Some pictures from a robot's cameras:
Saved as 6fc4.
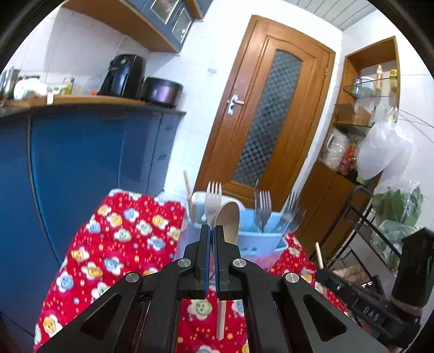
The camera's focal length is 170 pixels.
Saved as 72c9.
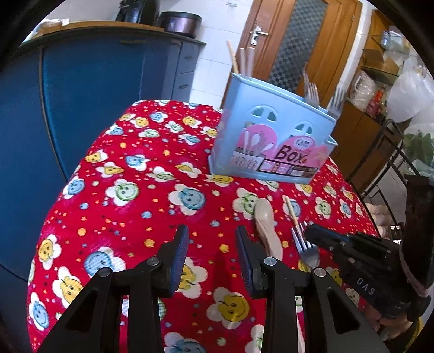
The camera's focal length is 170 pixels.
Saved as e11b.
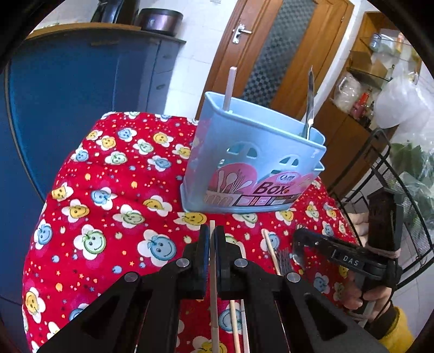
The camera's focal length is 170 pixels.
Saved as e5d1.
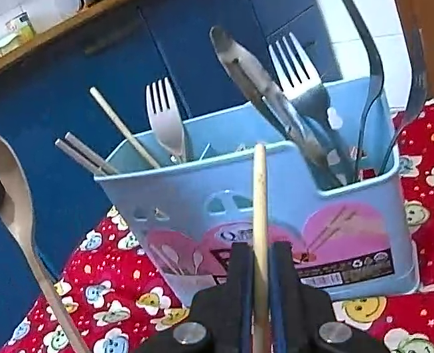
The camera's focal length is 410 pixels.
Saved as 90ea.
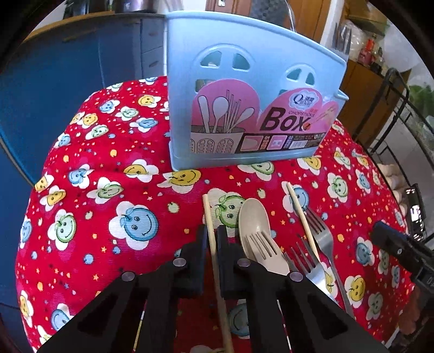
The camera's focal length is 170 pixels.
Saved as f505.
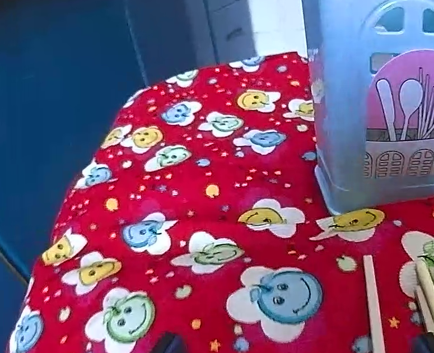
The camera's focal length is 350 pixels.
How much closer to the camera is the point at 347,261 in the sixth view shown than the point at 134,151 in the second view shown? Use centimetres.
10.1 centimetres
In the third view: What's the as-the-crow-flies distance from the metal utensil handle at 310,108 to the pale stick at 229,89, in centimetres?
16.5 centimetres
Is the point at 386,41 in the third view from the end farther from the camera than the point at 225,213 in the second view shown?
yes
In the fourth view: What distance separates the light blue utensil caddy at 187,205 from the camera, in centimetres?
24.5 centimetres
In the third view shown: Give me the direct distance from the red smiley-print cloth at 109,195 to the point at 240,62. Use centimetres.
128.1 centimetres
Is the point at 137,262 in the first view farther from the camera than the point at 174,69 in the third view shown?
no
